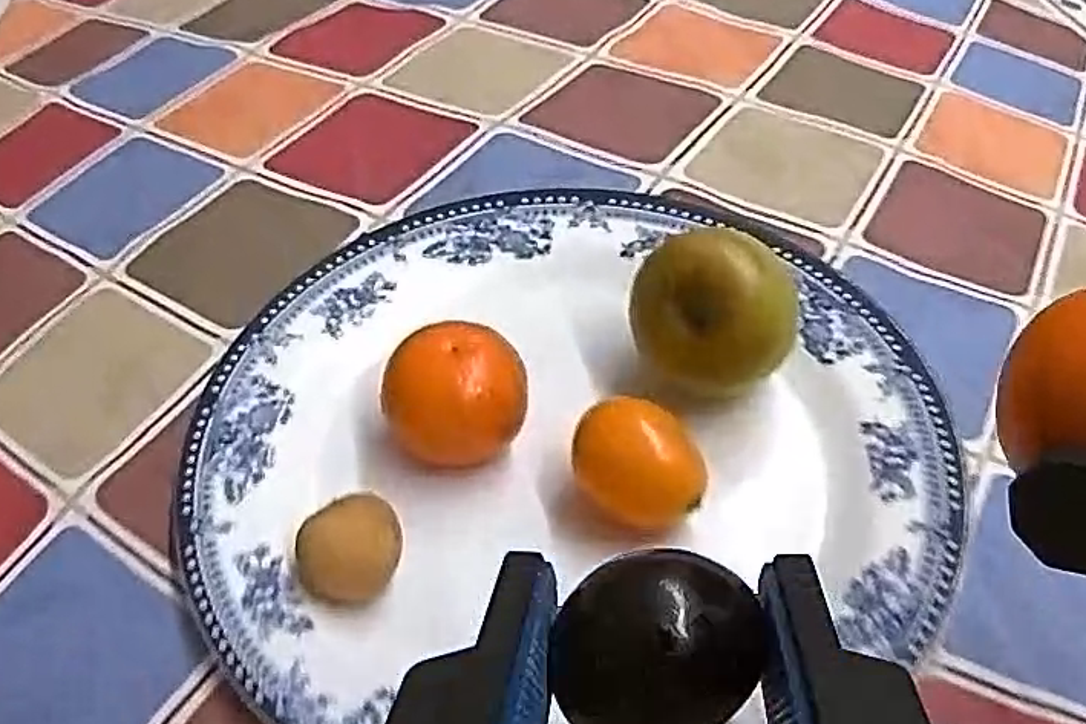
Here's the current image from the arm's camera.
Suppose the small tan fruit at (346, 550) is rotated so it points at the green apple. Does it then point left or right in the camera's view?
Right.

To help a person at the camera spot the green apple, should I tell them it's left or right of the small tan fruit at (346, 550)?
Right.

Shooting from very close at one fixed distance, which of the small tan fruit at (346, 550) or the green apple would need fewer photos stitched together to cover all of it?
The small tan fruit.

